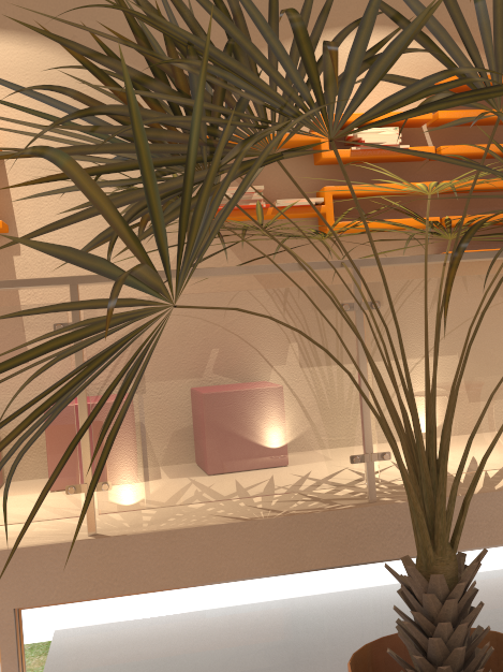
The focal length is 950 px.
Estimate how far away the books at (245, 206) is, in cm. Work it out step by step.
Opposite edges: (217, 209), (271, 205)
Actual size ≈ 26.3 cm
Size in pixels = √((271 − 217)² + (209 − 205)²) = 54 px
Depth = focal length × actual size / size in pixels = 950 × 26.3 / 54 = 462.7 cm
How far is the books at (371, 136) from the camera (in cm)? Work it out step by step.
Opposite edges: (349, 135), (399, 135)
Actual size ≈ 25.5 cm
Size in pixels = 399 − 349 = 50 px
Depth = focal length × actual size / size in pixels = 950 × 25.5 / 50 = 484.5 cm
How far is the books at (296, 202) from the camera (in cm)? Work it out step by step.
Opposite edges: (275, 203), (324, 200)
Actual size ≈ 24.5 cm
Size in pixels = √((324 − 275)² + (203 − 200)²) = 49 px
Depth = focal length × actual size / size in pixels = 950 × 24.5 / 49 = 475.0 cm
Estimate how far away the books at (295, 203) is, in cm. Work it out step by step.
Opposite edges: (275, 203), (320, 201)
Actual size ≈ 22.2 cm
Size in pixels = √((320 − 275)² + (203 − 201)²) = 45 px
Depth = focal length × actual size / size in pixels = 950 × 22.2 / 45 = 468.7 cm
